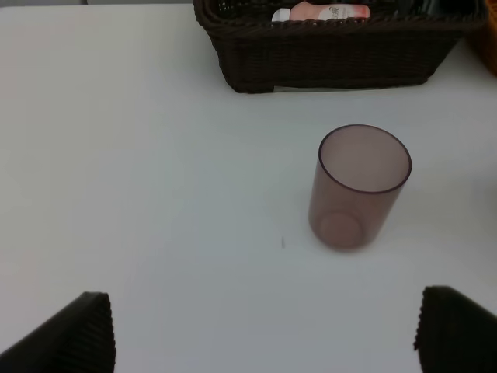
The vertical direction in the image that takes the gripper away from the dark brown basket at [382, 50] is down.
The sideways direction that takes the gripper toward the dark brown basket at [382, 50] is right.
Vertical direction in the photo, the dark brown basket at [382, 50] to the mauve cup: down.
The direction the mauve cup must move sideways to be horizontally centred in the image is left.
